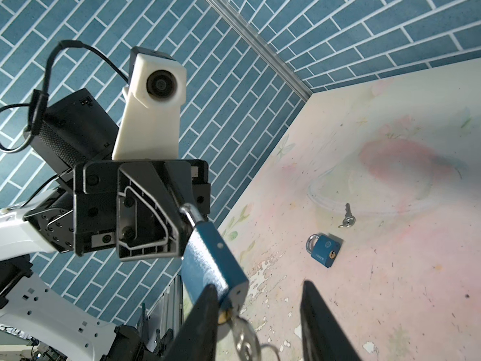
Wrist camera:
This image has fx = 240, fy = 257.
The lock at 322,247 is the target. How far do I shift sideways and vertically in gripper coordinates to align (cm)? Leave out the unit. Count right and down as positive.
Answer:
(10.5, 19.5)
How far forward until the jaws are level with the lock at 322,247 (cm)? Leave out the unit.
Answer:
20.8
